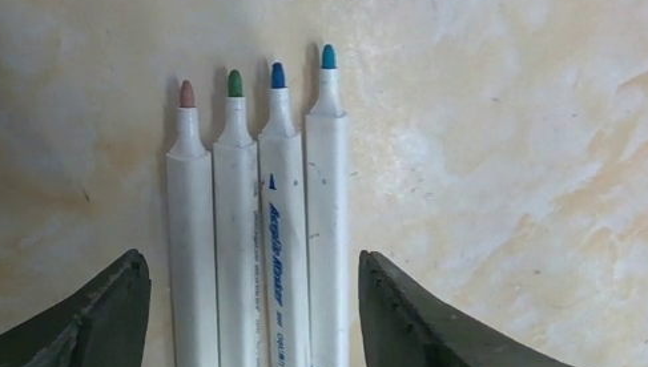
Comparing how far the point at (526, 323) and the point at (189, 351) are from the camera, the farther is the point at (526, 323).
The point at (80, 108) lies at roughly 14.9cm from the camera.
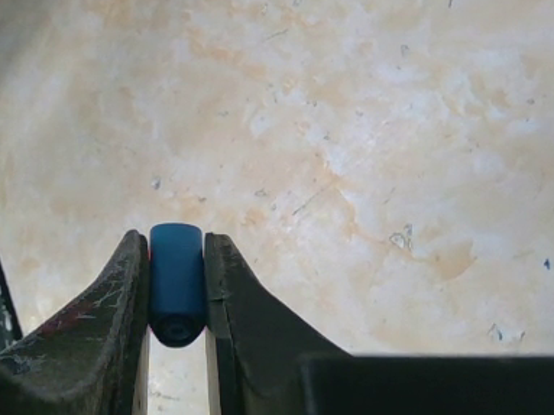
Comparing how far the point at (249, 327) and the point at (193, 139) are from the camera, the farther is the point at (193, 139).
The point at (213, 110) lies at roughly 38.5cm from the camera.
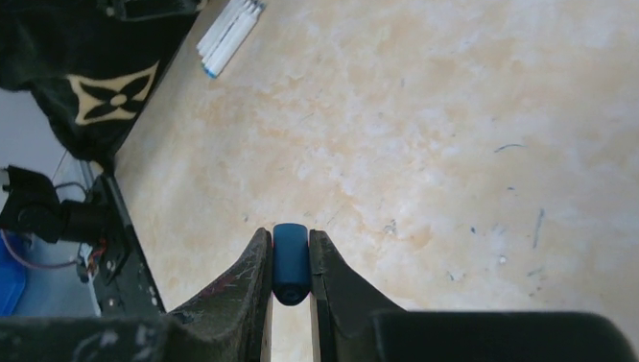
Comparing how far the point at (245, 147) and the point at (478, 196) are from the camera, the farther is the point at (245, 147).
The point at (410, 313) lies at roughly 3.6cm from the camera.
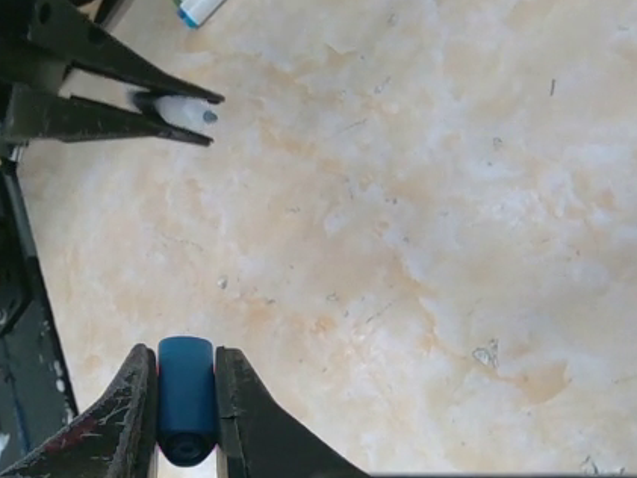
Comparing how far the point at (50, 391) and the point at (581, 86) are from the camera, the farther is the point at (50, 391).
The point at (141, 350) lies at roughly 13.4cm from the camera.
